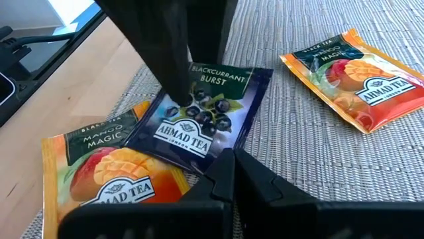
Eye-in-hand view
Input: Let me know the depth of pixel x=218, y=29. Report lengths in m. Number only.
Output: 0.128
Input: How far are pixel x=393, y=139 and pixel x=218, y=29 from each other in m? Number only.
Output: 0.117
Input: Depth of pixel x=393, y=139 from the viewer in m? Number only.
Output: 0.119
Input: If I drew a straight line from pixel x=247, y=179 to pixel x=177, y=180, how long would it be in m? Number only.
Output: 0.051
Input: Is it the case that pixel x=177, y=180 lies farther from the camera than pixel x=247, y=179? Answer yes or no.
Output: yes
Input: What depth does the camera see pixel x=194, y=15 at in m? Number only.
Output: 0.126
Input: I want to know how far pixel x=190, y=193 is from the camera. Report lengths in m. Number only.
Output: 0.062
